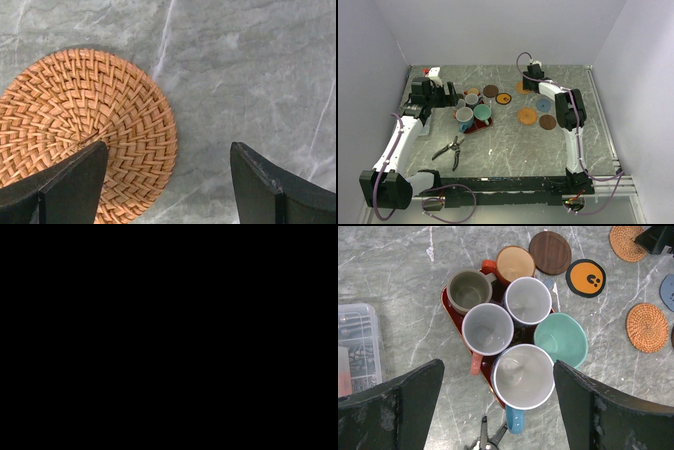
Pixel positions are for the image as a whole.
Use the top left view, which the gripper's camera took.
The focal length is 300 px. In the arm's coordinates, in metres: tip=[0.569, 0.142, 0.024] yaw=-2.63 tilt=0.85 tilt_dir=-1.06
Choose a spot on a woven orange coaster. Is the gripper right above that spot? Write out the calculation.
Woven orange coaster: pixel (80, 133)
Going straight down, the gripper lands at: (168, 145)
Gap right in the image: about -0.047 m
Gap up in the image: about 0.007 m
Image right, in the arm's axes = (cos(yaw), sin(yaw)) = (cos(-2.63), sin(-2.63)) = (-0.872, -0.490)
Image up, in the arm's axes = (-sin(yaw), cos(yaw)) = (0.490, -0.872)
Move = gap right * image right + gap up * image up = -0.047 * (-0.872, -0.490) + 0.007 * (0.490, -0.872) = (0.044, 0.017) m
New position = tip + move = (0.569, 0.142) + (0.044, 0.017) = (0.613, 0.159) m
Length of the move = sqrt(0.044^2 + 0.017^2) = 0.047 m
Lined up (within 0.02 m)? 0.047 >= 0.02, so no
